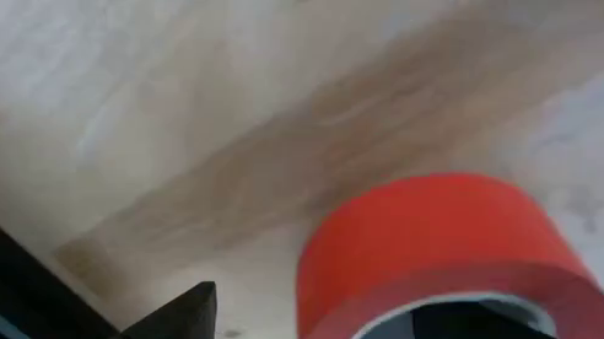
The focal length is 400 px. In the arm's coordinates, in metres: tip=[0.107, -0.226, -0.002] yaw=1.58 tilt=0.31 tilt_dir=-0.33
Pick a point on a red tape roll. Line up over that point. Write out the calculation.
Red tape roll: pixel (446, 238)
Spot straight below the gripper: (312, 294)
Gap right in the image ≈ 0.024 m
Gap up in the image ≈ 0.033 m
Image right, in the arm's axes = (cos(yaw), sin(yaw)) = (cos(1.58), sin(1.58)) = (-0.009, 1.000)
Image up, in the arm's axes = (-sin(yaw), cos(yaw)) = (-1.000, -0.009)
Move = gap right × image right + gap up × image up = 0.024 × (-0.009, 1.000) + 0.033 × (-1.000, -0.009) = (-0.033, 0.024) m
Target = tip + move = (0.107, -0.226) + (-0.033, 0.024) = (0.074, -0.202) m
Length of the move = √((-0.033)² + 0.024²) = 0.041 m
Lined up to begin with (within 0.02 m)? 0.041 ≥ 0.02, so no
